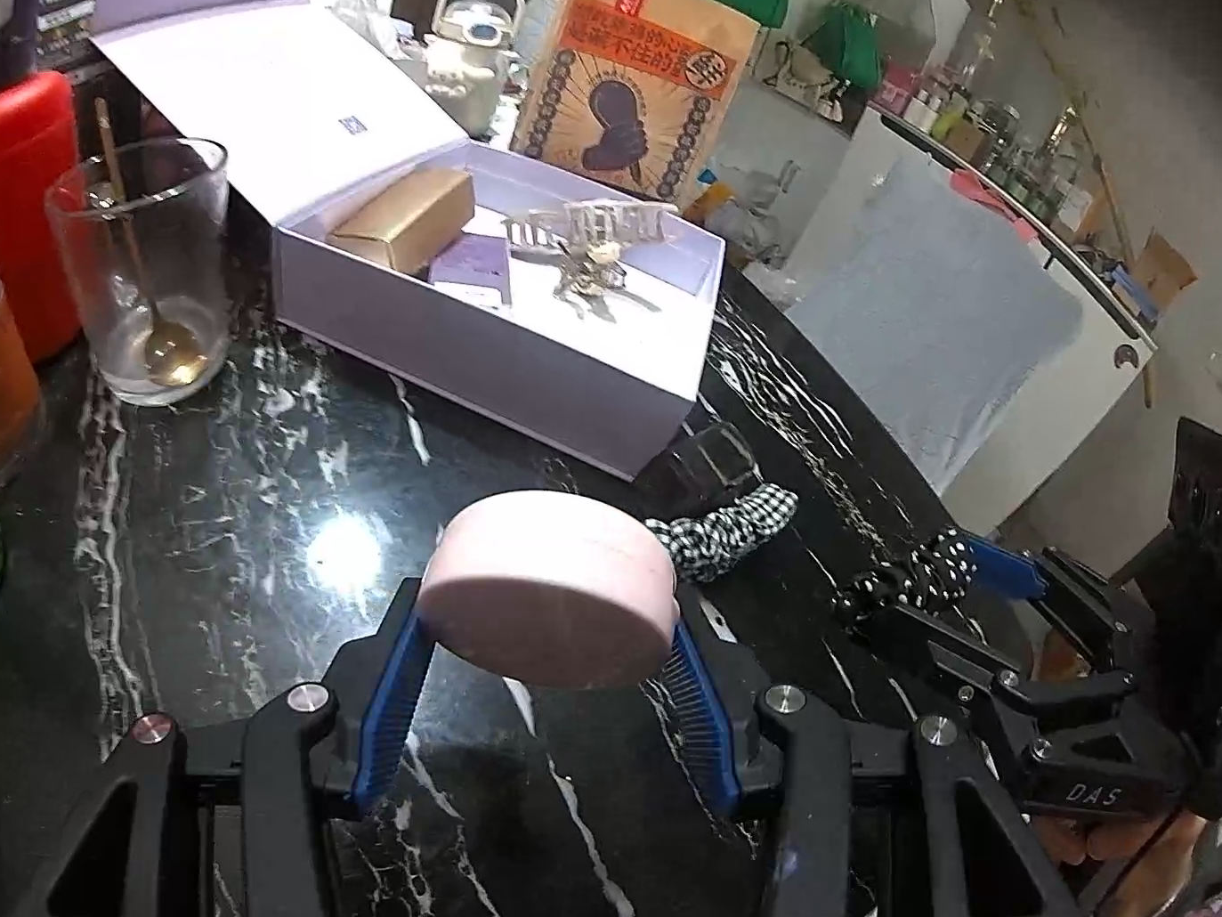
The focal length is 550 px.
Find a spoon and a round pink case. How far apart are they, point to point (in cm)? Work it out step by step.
Spoon: pixel (174, 357), depth ≈ 20.3 cm
Round pink case: pixel (554, 589), depth ≈ 8.4 cm
Offset in the image plane ≈ 17.8 cm
Depth offset = 20.3 - 8.4 = 11.9 cm
Straight-line distance = √(offset in the image plane² + depth offset²) = √(17.8² + 11.9²) = 21.4 cm
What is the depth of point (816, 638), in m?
0.231
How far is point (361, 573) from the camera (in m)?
0.198
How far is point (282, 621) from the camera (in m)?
0.176
